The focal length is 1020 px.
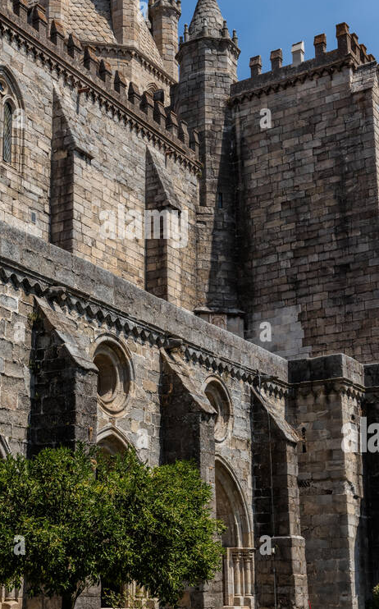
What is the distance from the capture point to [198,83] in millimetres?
36176

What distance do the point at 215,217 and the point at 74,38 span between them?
8511 millimetres

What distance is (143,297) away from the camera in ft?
65.2

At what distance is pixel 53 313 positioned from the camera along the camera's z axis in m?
17.0

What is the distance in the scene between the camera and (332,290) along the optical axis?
32272mm

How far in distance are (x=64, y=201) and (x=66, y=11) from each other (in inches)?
558

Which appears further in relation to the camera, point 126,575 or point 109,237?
point 109,237

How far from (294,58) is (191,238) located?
280 inches

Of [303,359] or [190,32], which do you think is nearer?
[303,359]

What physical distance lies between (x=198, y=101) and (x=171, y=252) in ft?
23.1

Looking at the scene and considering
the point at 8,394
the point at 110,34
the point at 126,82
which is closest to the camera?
the point at 8,394

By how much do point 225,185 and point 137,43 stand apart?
29.1ft

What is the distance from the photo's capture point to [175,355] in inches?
814

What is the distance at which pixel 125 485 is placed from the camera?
12975mm

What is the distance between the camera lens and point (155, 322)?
20098 millimetres

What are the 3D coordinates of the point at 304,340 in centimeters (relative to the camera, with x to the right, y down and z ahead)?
(361, 111, 3233)

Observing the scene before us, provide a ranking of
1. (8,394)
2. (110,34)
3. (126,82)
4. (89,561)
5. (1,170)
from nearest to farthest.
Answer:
(89,561) → (8,394) → (1,170) → (126,82) → (110,34)

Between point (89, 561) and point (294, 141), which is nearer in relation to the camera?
point (89, 561)

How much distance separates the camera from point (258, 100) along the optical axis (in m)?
35.3

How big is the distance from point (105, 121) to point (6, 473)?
19.1m

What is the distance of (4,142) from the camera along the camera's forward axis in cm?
2597

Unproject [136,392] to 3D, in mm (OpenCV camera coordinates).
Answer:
(-1000, 1661, 19336)

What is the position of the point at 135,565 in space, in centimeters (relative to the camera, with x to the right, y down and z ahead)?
(-66, 319, 1266)
